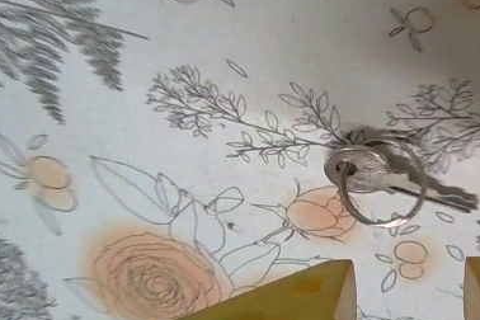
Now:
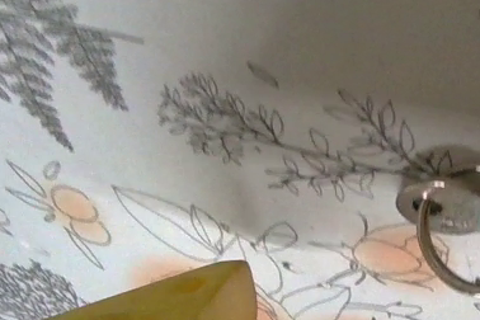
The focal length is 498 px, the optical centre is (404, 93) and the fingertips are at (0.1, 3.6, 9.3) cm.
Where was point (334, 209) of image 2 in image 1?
[275, 174]
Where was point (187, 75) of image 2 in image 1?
[177, 66]
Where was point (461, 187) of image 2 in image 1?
[370, 153]
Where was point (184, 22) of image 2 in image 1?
[184, 27]
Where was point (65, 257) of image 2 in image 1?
[24, 224]
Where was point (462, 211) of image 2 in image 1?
[370, 173]
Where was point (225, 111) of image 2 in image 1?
[202, 94]
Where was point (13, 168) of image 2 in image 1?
[0, 139]
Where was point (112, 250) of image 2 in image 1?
[74, 216]
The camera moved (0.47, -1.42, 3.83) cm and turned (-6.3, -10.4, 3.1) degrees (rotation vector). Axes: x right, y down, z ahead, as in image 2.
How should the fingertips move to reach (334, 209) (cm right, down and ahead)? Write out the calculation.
In image 1: (275, 174)
Lens distortion: small
With the camera's turn undone = (275, 174) rotated by (6.3, 10.4, -3.1) degrees = (372, 121)
Parallax in y = 121 - 209 = -88 px
Pixels from centre = 121 - 93 = 28 px
Depth = (focal length * move down - pixels from centre * move ahead) / parallax = (498 * (-1.42) - 28 * 3.83) / (-88) = (-707.16 - 107.24) / (-88) = -814.4 / (-88) = 9.3 cm
Right of the camera = (x - centre x) * depth / focal length = (334 - 404) * 9.3 / 498 = -1.3 cm
Down from the camera = (y - centre y) * depth / focal length = (209 - 93) * 9.3 / 498 = 2.2 cm
From the fingertips = (right, down, depth) - fingertips = (-1.3, 2.2, 9.3) - (0.1, 3.6, 9.3) = (-1.4, -1.4, 0.0) cm
Would closing now pinch that exact spot? maybe
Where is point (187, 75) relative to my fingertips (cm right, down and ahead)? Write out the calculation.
In image 1: (177, 66)
Lens distortion: small
With the camera's turn undone = (177, 66) rotated by (6.3, 10.4, -3.1) degrees = (275, 23)
Parallax in x = 275 - 187 = 88 px
Pixels from centre = 275 - 404 = -129 px
Depth = (focal length * move right - pixels from centre * move ahead) / parallax = (498 * 0.47 - (-129) * 3.83) / 88 = (234.06 - (-494.07)) / 88 = 728.13 / 88 = 8.3 cm
Right of the camera = (x - centre x) * depth / focal length = (187 - 404) * 8.3 / 498 = -3.6 cm
Down from the camera = (y - centre y) * depth / focal length = (75 - 93) * 8.3 / 498 = -0.3 cm
From the fingertips = (right, down, depth) - fingertips = (-3.6, -0.3, 8.3) - (0.1, 3.6, 9.3) = (-3.7, -3.9, -1.0) cm
Would closing now pinch that exact spot? no
